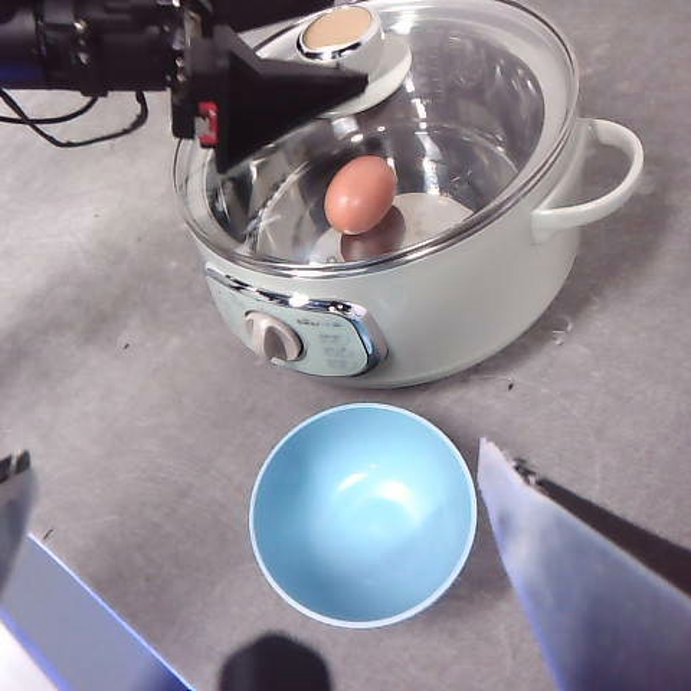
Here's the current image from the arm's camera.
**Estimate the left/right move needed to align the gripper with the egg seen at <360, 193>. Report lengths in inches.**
right 2.5 inches

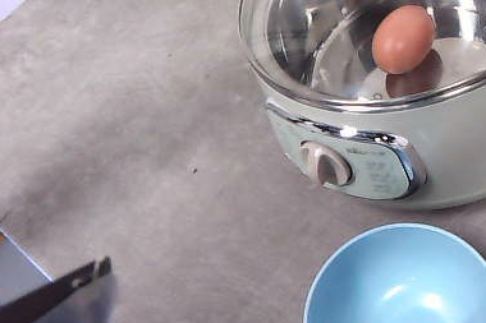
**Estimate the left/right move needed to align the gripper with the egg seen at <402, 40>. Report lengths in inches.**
right 2.5 inches

